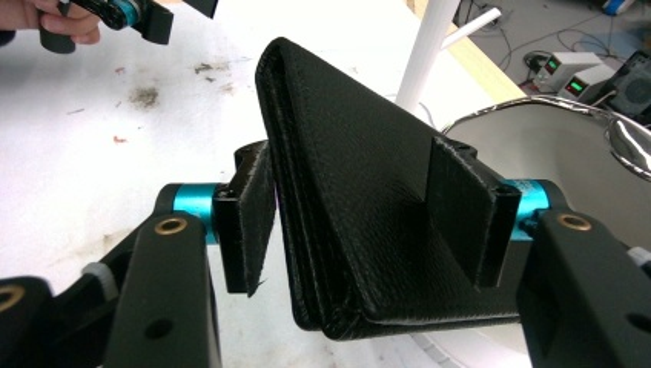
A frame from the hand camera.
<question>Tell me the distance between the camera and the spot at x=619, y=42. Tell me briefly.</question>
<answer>About 192 cm from the camera.</answer>
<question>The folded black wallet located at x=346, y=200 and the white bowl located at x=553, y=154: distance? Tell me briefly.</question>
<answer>Around 17 cm, point to point.</answer>
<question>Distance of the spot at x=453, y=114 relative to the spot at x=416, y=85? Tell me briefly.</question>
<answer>Looks like 8 cm.</answer>
